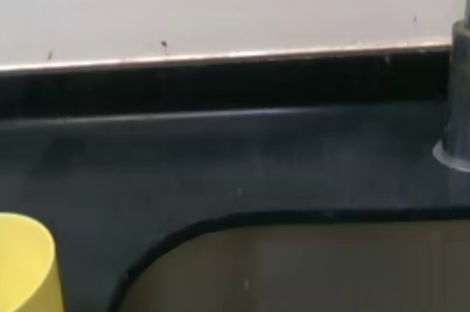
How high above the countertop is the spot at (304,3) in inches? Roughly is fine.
Measured up from the countertop, the spot at (304,3) is at 3 inches.
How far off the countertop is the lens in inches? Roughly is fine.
The camera is 9 inches above the countertop.
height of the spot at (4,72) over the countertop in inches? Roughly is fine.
The spot at (4,72) is 2 inches above the countertop.
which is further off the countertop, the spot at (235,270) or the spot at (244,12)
The one that's higher is the spot at (244,12).
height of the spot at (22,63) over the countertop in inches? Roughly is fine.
Relative to the countertop, the height of the spot at (22,63) is 2 inches.
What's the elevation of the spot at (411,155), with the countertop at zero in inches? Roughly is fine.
Measured up from the countertop, the spot at (411,155) is at 0 inches.
